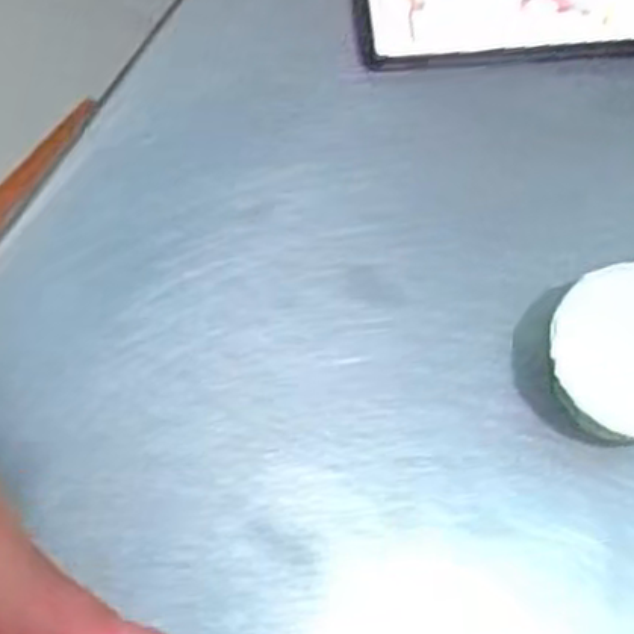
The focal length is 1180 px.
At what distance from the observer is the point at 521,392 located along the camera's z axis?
1.515 feet

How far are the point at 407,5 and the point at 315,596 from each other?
25.4 cm

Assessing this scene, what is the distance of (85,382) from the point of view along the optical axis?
0.466m

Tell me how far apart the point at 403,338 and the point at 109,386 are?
0.387ft

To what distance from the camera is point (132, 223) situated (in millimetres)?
485

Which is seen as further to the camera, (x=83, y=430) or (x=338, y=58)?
(x=338, y=58)

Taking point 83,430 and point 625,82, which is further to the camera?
point 625,82

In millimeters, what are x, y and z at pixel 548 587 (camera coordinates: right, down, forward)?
(86, 101, 443)

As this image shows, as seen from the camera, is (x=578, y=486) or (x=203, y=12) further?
(x=203, y=12)

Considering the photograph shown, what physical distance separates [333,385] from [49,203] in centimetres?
14.2

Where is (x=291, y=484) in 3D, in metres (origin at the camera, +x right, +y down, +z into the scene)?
(-0.010, 0.064, 0.447)

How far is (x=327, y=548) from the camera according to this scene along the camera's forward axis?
441 mm

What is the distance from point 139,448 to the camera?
455mm

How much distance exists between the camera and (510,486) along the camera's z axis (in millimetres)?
451

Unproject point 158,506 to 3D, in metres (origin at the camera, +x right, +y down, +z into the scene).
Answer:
(-0.060, 0.071, 0.445)

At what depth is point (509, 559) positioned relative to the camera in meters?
0.445

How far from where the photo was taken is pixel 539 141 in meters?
0.500

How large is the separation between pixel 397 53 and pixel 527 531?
8.26 inches

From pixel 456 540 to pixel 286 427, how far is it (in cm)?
7.7

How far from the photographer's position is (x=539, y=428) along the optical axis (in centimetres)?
45.8

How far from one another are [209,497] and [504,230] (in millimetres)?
163
